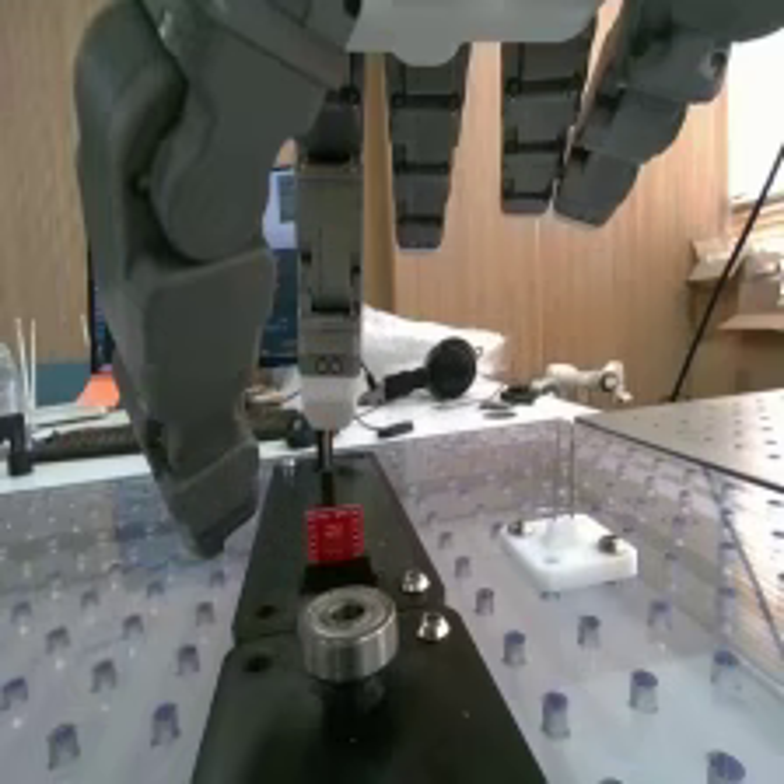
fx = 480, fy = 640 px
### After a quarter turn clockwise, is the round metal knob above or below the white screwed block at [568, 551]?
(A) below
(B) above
B

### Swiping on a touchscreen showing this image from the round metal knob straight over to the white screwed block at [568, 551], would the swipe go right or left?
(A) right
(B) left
A

